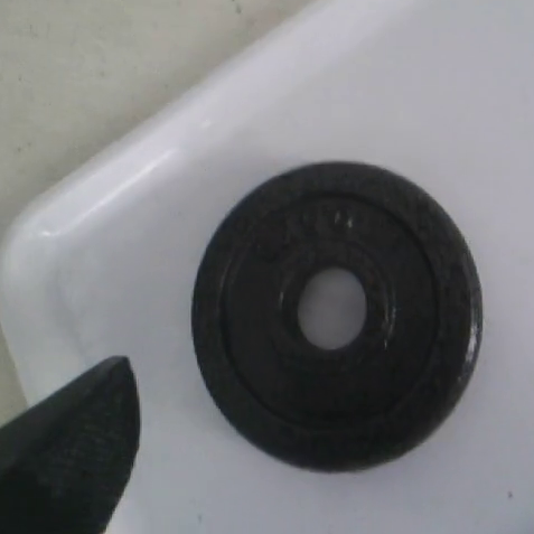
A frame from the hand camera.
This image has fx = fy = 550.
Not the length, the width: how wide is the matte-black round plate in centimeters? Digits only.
9.0
